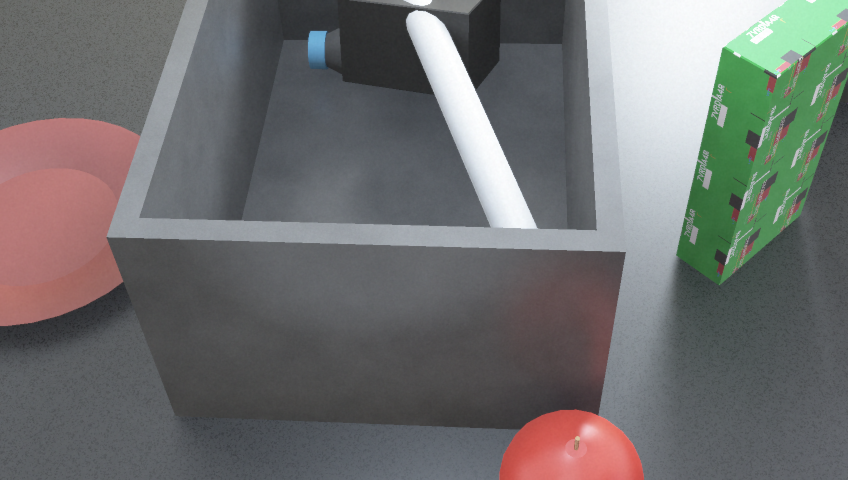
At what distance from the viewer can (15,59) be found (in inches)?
35.82

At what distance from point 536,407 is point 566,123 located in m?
0.252

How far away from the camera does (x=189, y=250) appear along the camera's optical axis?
0.550 metres

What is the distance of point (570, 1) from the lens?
800 millimetres

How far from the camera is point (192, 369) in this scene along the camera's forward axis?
24.95 inches

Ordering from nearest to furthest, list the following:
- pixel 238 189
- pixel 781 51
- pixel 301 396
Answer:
pixel 781 51 < pixel 301 396 < pixel 238 189

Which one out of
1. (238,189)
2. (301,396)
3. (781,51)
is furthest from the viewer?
(238,189)

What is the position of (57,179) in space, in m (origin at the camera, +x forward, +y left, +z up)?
(0.809, 0.274, 0.045)

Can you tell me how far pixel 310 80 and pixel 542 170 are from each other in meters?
0.209

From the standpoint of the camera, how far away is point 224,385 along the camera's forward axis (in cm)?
64.5

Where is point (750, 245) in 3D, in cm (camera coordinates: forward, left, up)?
(72.6, -21.9, -0.4)

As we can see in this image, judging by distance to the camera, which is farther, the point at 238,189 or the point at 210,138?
the point at 238,189

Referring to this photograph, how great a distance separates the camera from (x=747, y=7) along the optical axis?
924 mm

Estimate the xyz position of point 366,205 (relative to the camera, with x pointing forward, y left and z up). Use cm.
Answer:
(78.3, 4.2, 2.5)

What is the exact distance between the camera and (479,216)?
30.42 inches

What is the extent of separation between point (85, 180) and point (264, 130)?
13.9 centimetres

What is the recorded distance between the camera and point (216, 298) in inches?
22.83

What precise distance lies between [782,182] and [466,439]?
0.262 m

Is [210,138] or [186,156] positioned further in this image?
[210,138]

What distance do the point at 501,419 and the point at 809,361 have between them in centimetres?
20.3

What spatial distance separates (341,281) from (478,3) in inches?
10.28

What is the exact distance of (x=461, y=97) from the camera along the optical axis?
0.682 meters

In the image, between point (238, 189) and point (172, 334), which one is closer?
point (172, 334)
